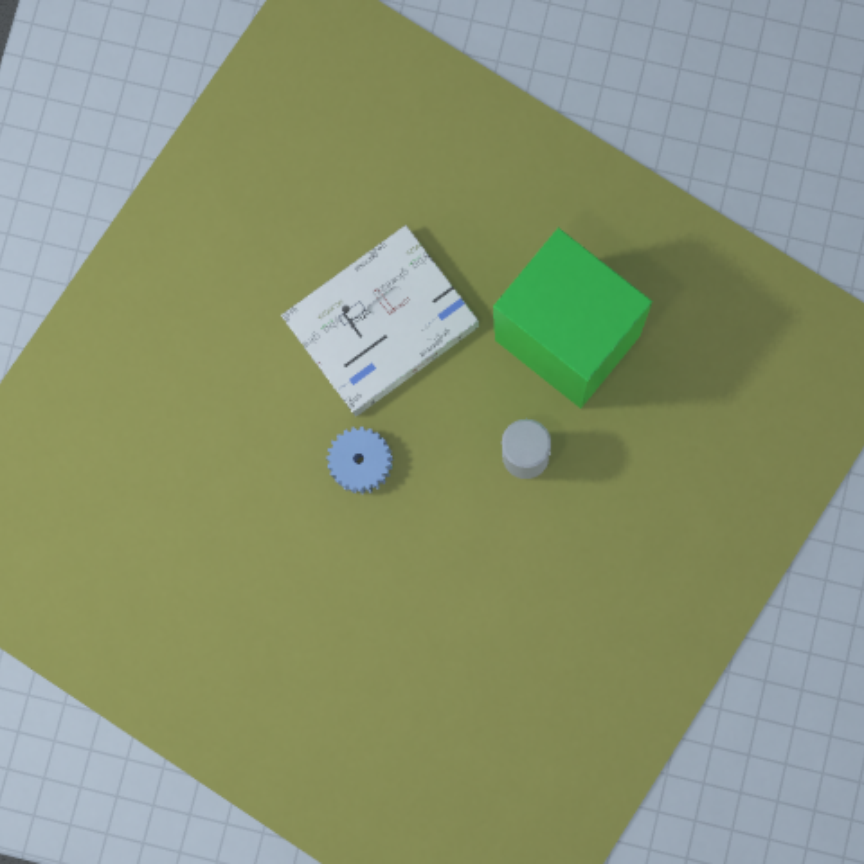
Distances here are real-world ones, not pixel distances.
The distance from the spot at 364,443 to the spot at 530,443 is 10 cm.
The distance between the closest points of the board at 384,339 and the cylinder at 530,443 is 6 cm.
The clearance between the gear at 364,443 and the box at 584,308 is 9 cm.
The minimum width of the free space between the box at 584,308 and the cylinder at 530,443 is 3 cm.
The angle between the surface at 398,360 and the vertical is 89°.
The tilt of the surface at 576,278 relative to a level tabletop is 0°.
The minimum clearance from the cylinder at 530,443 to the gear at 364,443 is 6 cm.
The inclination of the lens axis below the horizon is 82°.
